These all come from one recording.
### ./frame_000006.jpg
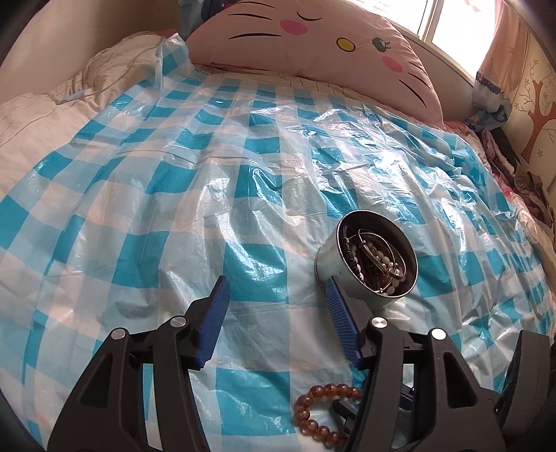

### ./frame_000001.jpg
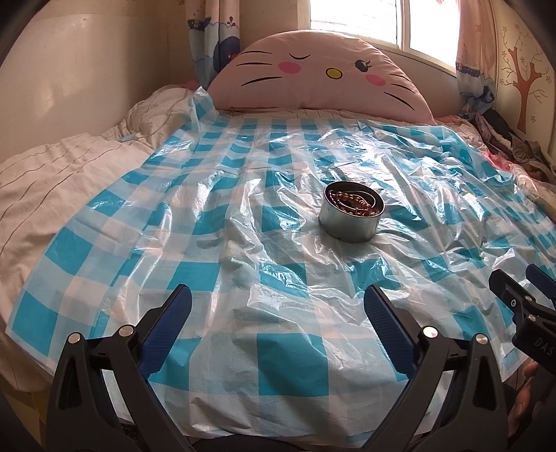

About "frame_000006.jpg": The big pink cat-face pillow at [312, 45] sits 54 centimetres from the camera.
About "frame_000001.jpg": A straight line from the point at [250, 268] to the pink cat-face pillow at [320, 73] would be 92 centimetres long.
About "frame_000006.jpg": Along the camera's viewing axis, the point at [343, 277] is 17 centimetres out.
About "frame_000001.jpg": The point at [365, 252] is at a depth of 28 centimetres.
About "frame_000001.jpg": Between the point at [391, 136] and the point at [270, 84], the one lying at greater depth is the point at [270, 84].
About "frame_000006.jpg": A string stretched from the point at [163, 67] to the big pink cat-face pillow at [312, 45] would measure 51 centimetres.
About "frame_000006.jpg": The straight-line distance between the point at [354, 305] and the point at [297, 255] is 12 centimetres.
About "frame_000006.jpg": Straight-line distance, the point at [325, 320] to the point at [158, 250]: 16 centimetres.
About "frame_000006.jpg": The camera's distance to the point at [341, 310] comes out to 9 centimetres.
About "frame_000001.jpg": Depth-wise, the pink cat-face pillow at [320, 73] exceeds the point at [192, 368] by 61 centimetres.
